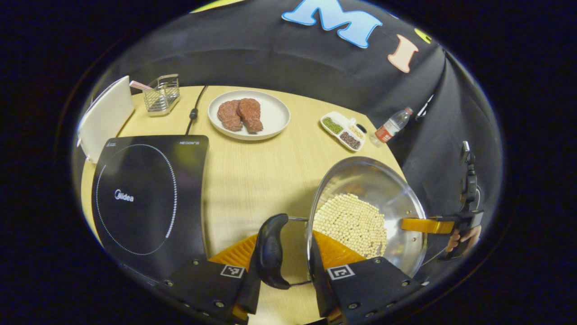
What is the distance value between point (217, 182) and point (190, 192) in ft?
0.239

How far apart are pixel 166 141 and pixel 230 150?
5.52 inches

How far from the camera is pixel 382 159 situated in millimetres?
475

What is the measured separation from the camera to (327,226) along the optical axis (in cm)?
19.4

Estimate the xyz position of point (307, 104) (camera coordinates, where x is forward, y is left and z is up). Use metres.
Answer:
(0.510, -0.074, 0.269)

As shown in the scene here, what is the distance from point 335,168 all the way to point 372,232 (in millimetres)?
173

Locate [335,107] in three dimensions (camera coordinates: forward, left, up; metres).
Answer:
(0.585, -0.212, 0.301)

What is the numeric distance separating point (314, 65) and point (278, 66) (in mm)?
141

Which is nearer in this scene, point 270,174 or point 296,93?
point 270,174

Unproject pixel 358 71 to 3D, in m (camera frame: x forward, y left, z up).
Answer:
(0.445, -0.308, 0.472)

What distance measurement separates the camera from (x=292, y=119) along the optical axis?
41.8 centimetres

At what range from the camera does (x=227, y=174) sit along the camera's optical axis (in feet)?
0.835

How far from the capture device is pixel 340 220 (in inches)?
8.21

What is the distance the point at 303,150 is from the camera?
1.168 ft

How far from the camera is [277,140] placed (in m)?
0.348

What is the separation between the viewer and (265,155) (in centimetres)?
30.9

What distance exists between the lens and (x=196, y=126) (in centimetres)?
29.0

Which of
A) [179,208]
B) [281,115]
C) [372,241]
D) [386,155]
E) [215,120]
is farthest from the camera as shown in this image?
[386,155]

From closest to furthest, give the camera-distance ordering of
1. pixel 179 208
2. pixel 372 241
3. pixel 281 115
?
pixel 179 208
pixel 372 241
pixel 281 115

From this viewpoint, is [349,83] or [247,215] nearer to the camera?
[247,215]

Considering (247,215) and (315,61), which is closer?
(247,215)

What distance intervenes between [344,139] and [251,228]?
1.240 ft

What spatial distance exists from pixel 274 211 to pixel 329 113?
430 mm
